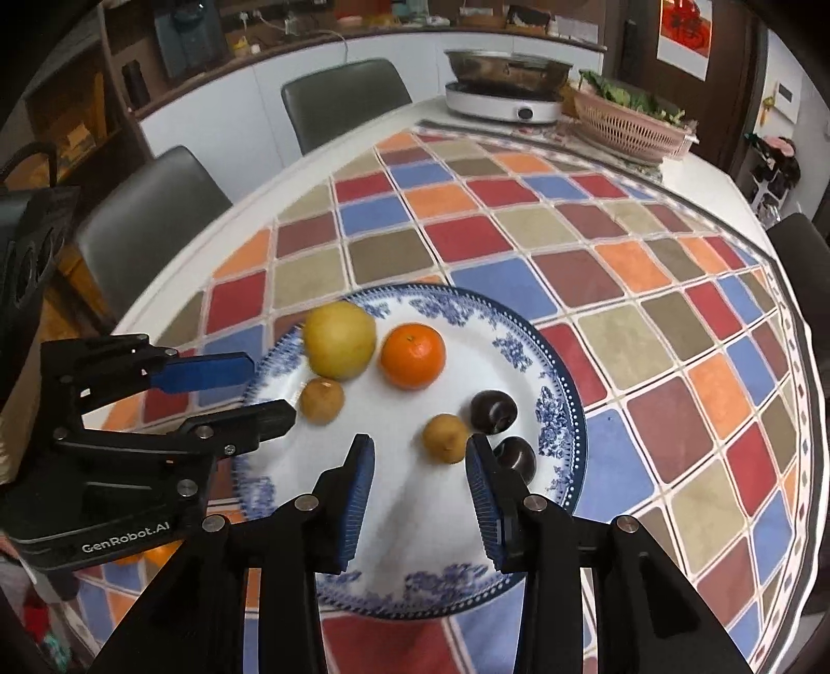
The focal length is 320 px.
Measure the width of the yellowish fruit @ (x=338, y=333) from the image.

4.4 centimeters

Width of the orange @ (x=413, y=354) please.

3.9 centimeters

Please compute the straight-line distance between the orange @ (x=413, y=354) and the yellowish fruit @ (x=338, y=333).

4.5 centimeters

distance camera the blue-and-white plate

14.3 centimeters

